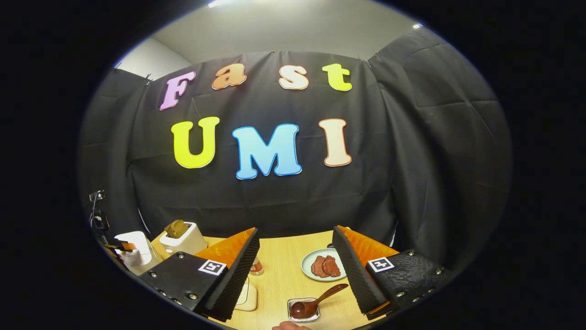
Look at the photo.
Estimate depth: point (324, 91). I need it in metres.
about 0.778m
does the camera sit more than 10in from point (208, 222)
yes
